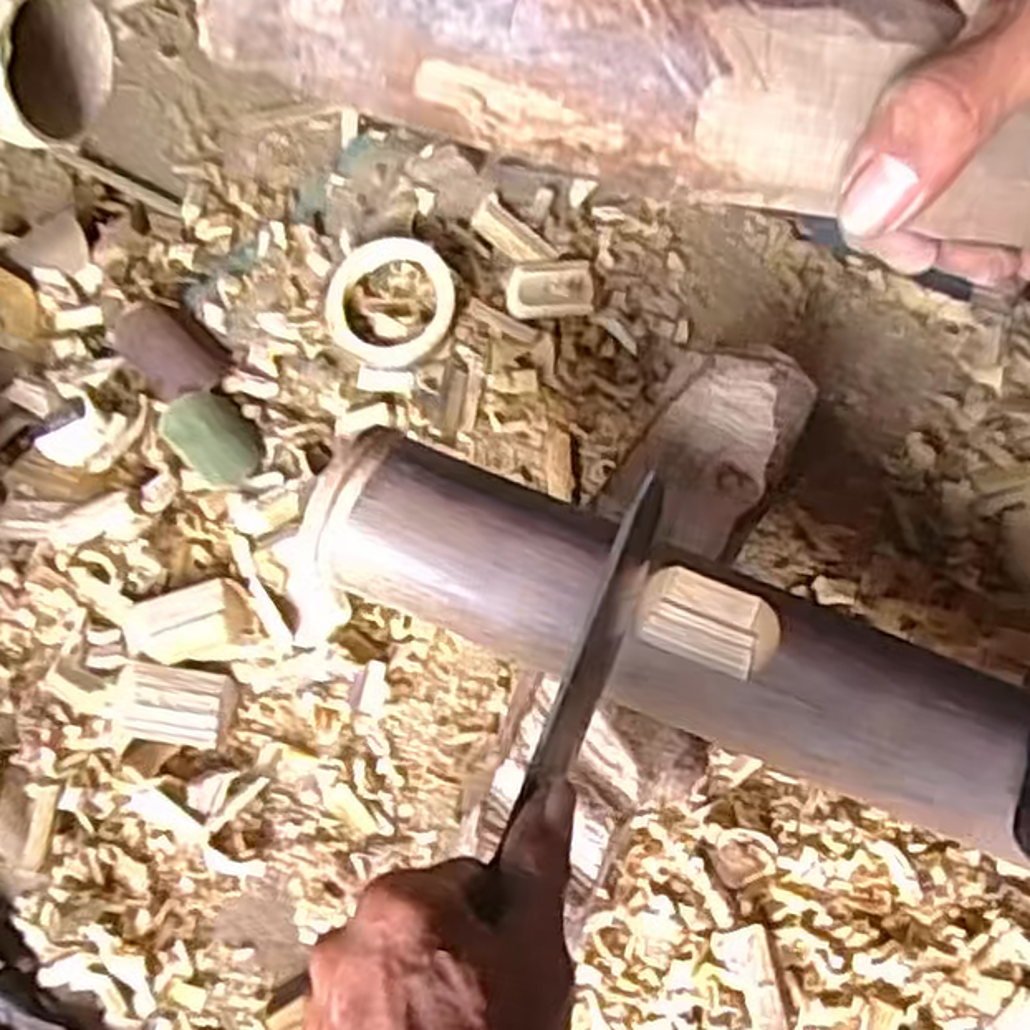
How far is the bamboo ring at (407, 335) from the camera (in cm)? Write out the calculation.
Endpoints: (390, 236), (390, 375)
Actual size: about 7.6 cm
Apparent size = 375 - 236 = 139 px
Focal length: about 1120 px
Depth = focal length * actual size / apparent size = 1120 * 7.6 / 139 = 61.2 cm
